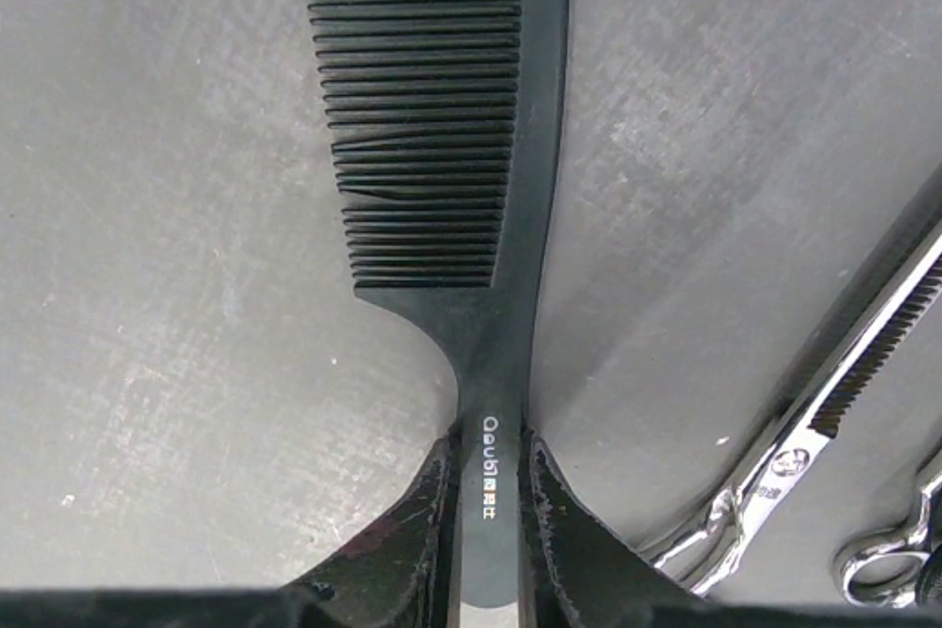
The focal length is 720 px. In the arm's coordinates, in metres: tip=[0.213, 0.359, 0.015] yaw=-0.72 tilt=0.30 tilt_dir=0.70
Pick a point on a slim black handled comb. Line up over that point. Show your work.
Slim black handled comb: pixel (437, 6)
Going straight down, the gripper lands at: (494, 445)
Offset right in the image: about -0.009 m
Offset up in the image: about 0.084 m
Image right, in the arm's axes = (cos(yaw), sin(yaw)) = (cos(-0.72), sin(-0.72)) = (0.752, -0.659)
Image up, in the arm's axes = (-sin(yaw), cos(yaw)) = (0.659, 0.752)
Move = offset right * image right + offset up * image up = -0.009 * (0.752, -0.659) + 0.084 * (0.659, 0.752) = (0.049, 0.069) m
Goal = tip + move = (0.213, 0.359) + (0.049, 0.069) = (0.262, 0.428) m
Distance to move = sqrt(0.049^2 + 0.069^2) = 0.085 m
Lined up to begin with (within 0.02 m)? 0.085 >= 0.02, so no
